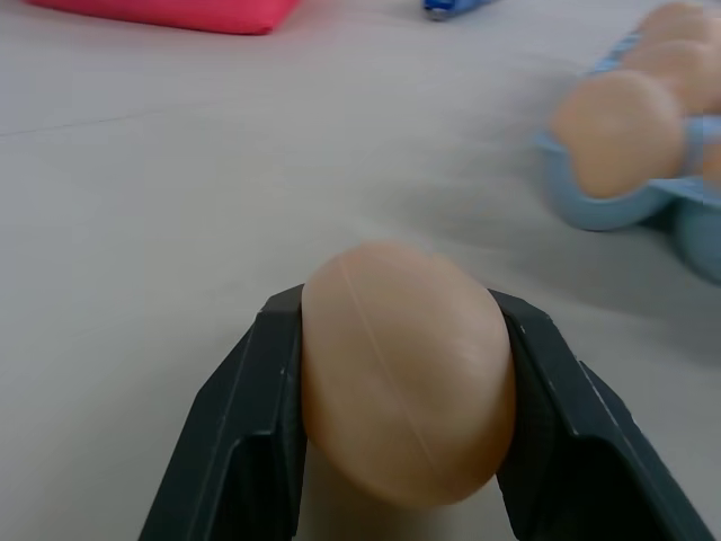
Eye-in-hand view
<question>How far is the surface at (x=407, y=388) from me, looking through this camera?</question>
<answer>Roughly 65 millimeters.</answer>
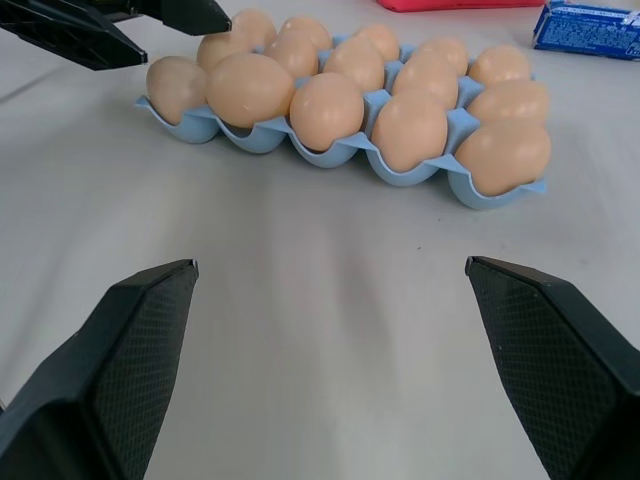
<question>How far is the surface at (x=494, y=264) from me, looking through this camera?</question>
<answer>Roughly 92 millimeters.</answer>
